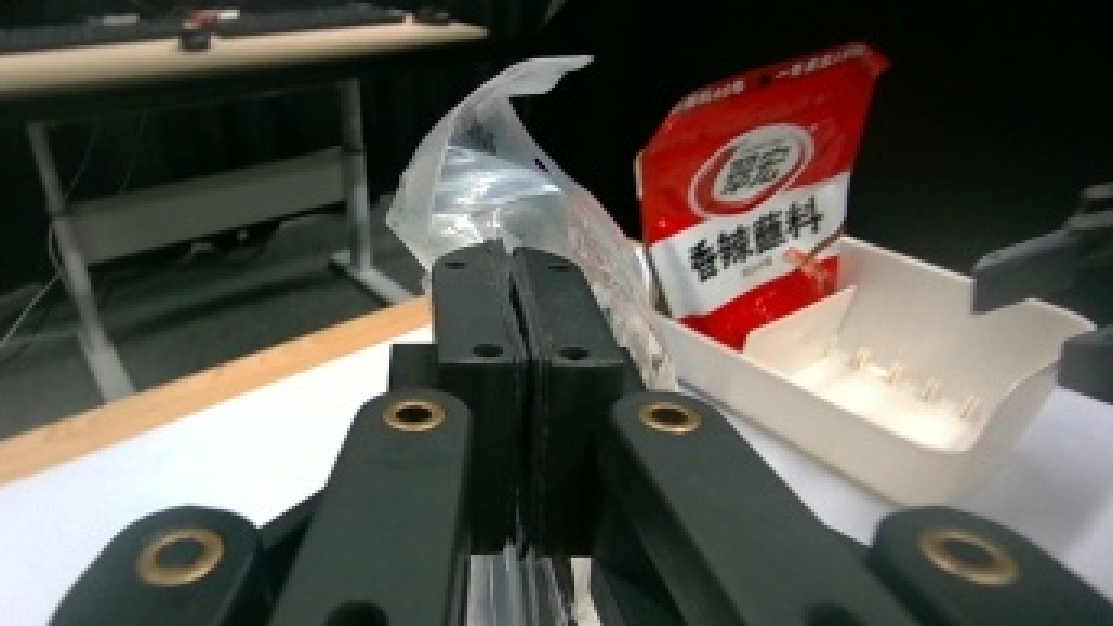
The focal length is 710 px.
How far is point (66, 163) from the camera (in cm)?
177.1
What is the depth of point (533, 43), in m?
1.458
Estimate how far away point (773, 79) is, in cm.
42.3
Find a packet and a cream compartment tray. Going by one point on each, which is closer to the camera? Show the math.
Packet: at (747, 160), depth ~ 45.6 cm
Cream compartment tray: at (900, 381), depth ~ 50.6 cm
Compare the depths: 45.6 < 50.6
Answer: packet
